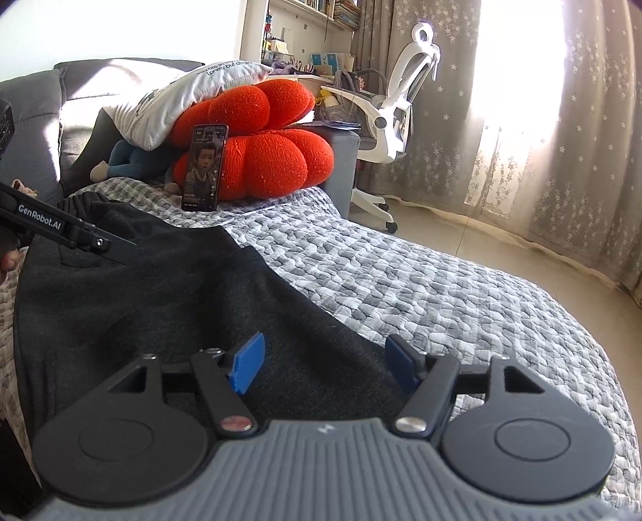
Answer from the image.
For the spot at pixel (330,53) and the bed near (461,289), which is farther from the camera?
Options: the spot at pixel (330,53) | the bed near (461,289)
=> the spot at pixel (330,53)
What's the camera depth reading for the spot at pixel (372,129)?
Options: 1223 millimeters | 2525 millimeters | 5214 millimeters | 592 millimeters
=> 1223 millimeters
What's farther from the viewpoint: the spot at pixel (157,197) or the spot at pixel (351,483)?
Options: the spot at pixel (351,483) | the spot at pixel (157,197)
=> the spot at pixel (157,197)
